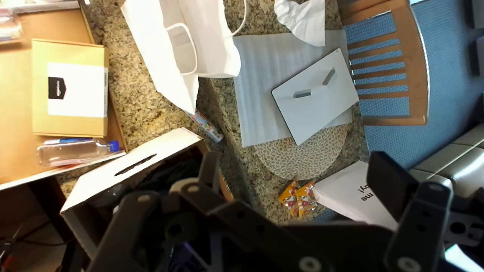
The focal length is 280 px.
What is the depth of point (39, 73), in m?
0.669
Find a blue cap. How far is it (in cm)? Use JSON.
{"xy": [114, 146], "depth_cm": 75.1}
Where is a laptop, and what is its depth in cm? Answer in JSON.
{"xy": [316, 96], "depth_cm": 89.6}
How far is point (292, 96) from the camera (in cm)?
85.9
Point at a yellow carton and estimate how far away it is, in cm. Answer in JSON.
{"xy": [70, 56], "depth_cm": 68.9}
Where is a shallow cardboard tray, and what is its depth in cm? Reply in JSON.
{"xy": [19, 98], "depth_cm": 68.6}
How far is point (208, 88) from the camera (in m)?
0.830
